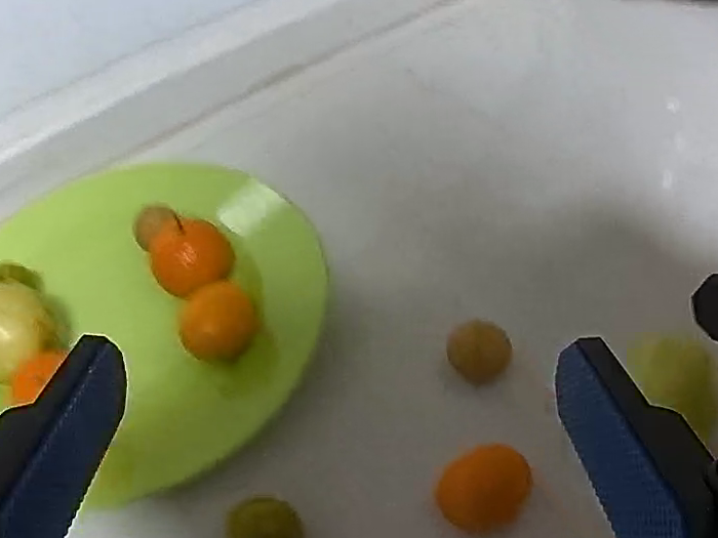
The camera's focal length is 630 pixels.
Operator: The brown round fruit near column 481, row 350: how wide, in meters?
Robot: Approximately 0.03 m
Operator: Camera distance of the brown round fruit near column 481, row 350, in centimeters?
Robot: Approximately 25 cm
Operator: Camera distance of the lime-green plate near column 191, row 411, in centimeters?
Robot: Approximately 25 cm
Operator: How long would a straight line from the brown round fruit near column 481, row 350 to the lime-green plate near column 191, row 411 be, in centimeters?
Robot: Approximately 13 cm
